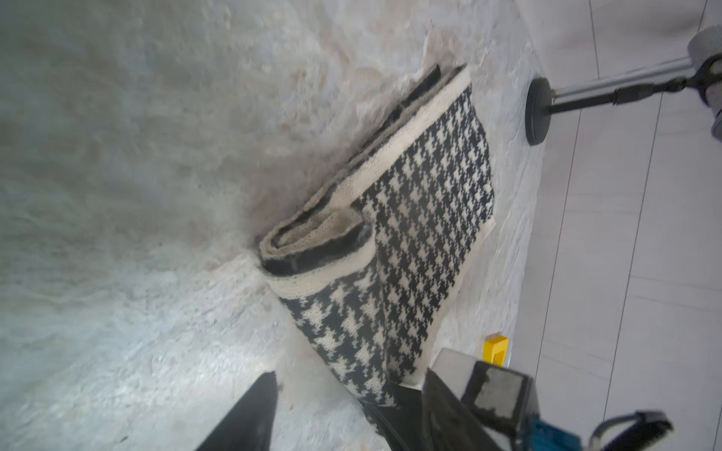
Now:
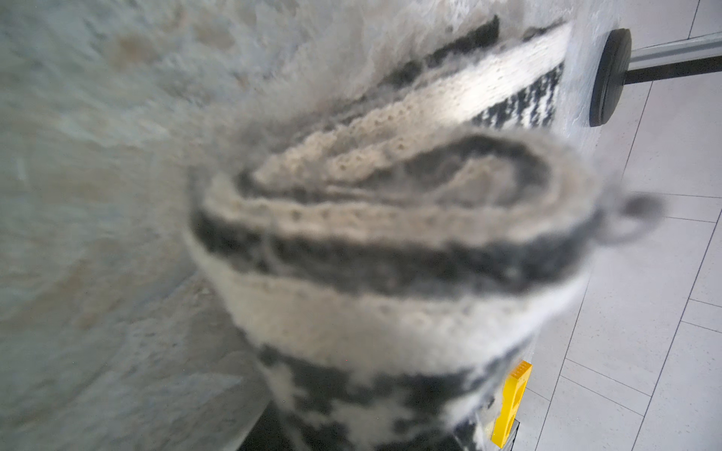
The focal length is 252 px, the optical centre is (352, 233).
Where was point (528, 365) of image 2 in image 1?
[504, 338]
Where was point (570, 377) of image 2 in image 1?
[548, 356]
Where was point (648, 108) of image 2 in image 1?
[581, 129]
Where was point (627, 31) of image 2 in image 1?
[544, 78]
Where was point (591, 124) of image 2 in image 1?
[530, 144]
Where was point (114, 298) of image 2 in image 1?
[279, 210]
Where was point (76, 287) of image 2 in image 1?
[271, 204]
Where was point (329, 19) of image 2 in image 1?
[347, 108]
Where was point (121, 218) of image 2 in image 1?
[283, 182]
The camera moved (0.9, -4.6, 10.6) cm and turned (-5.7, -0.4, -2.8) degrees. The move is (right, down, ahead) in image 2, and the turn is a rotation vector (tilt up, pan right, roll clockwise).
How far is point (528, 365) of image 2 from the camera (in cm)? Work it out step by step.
Match in image 1: (504, 338)
Lens distortion: small, but non-square pixels can throw off triangulation
Estimated depth ≈ 41.7 cm
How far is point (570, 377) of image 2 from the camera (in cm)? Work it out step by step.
Match in image 1: (548, 356)
Lens distortion: small, but non-square pixels can throw off triangulation
Estimated depth ≈ 54.7 cm
